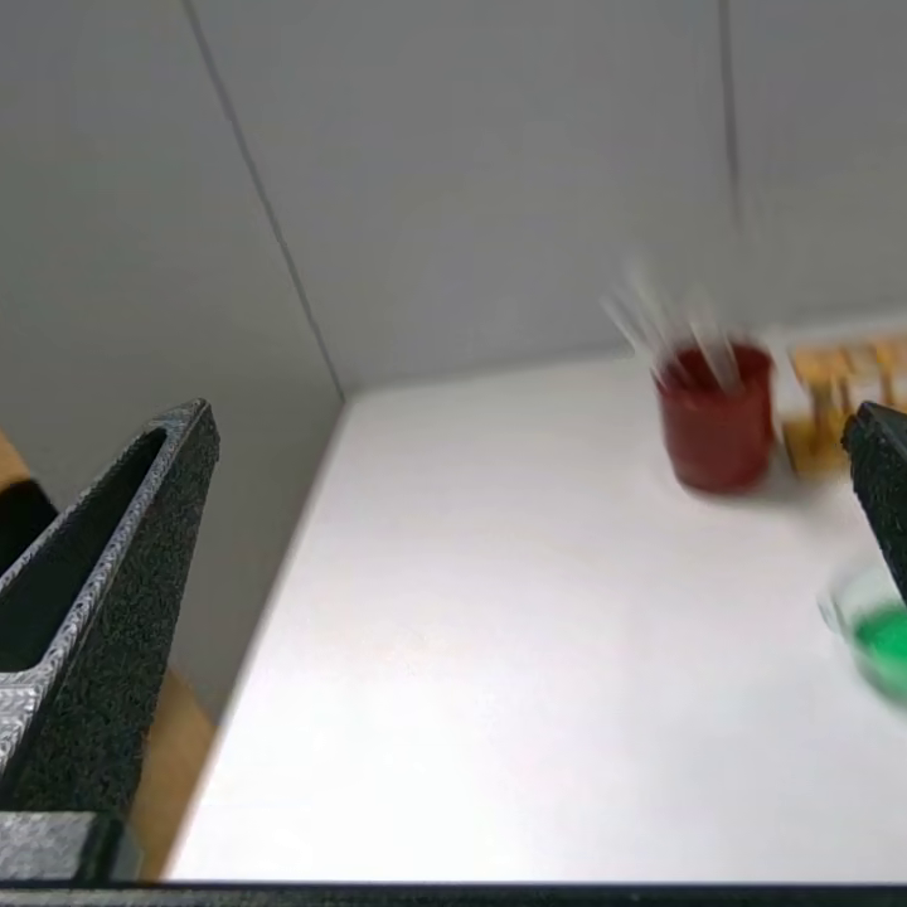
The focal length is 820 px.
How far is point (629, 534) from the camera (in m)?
0.57
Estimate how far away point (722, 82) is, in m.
0.63
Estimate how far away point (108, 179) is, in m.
0.74
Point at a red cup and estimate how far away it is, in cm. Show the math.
Position in the image: (717, 423)
Opposite edges: (661, 419), (771, 416)
Size in pixels = √((771 - 661)² + (419 - 416)²) = 110 px
Real size ≈ 7.3 cm
Depth = focal length × real size / size in pixels = 820 × 7.3 / 110 = 54.4 cm
